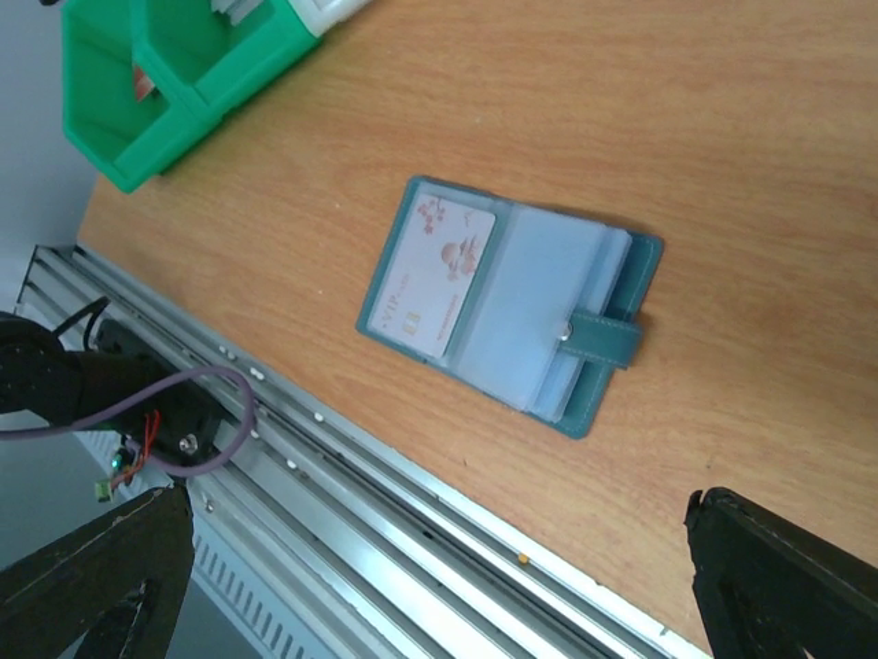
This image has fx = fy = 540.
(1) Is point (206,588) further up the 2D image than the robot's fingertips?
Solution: no
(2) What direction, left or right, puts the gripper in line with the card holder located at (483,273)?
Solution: right
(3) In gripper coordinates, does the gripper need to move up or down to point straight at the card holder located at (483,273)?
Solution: down
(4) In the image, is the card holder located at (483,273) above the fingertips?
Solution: yes
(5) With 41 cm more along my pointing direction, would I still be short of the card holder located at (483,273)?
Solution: no
